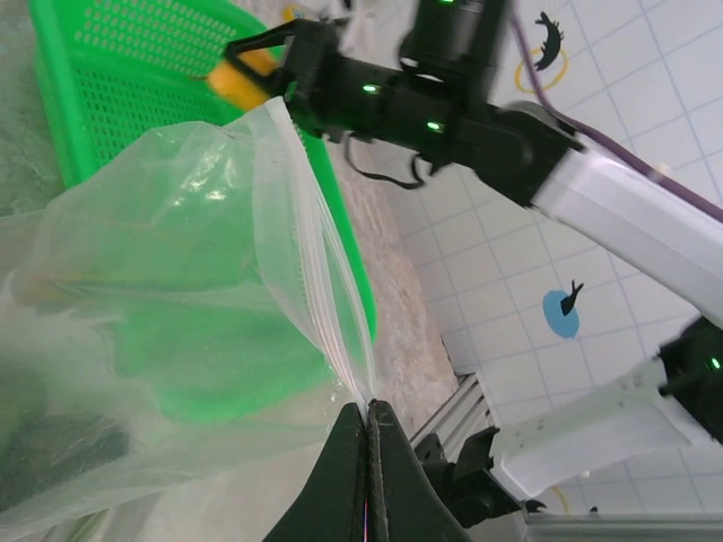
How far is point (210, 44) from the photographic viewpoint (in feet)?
1.483

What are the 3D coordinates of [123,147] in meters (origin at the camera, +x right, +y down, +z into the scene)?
(-0.214, -0.114, 0.397)

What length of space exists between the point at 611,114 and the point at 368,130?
48.6cm

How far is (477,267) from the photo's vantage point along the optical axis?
0.793 metres

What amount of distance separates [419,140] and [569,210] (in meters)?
0.122

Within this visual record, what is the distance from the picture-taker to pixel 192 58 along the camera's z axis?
455mm

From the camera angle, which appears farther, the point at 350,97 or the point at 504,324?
the point at 504,324

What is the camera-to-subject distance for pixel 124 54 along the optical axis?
41.5 centimetres

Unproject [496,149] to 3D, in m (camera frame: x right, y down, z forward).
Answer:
(0.096, -0.087, 0.309)

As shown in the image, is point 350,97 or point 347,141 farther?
point 347,141

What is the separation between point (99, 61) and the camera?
405 mm

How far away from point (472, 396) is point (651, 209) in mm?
559

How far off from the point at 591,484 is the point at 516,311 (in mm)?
316

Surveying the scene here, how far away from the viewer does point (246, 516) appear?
1.247 feet

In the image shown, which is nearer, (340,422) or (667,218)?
(340,422)

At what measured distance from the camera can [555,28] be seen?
0.671m

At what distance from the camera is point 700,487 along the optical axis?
0.656 meters
